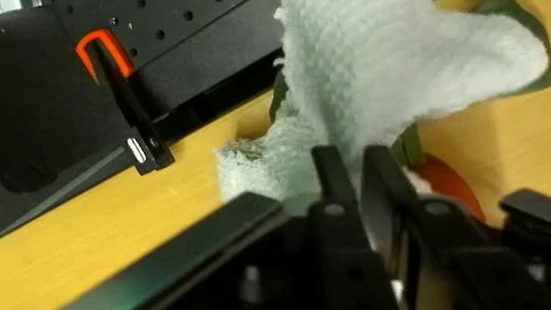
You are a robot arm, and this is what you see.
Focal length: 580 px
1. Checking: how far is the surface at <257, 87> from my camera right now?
42.6 cm
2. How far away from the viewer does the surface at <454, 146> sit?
39.2 cm
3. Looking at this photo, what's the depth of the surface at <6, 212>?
149.4 cm
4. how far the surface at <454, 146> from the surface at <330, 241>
30.3 cm
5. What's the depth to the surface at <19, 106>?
45.6 cm
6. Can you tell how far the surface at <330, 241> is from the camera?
11.0 cm
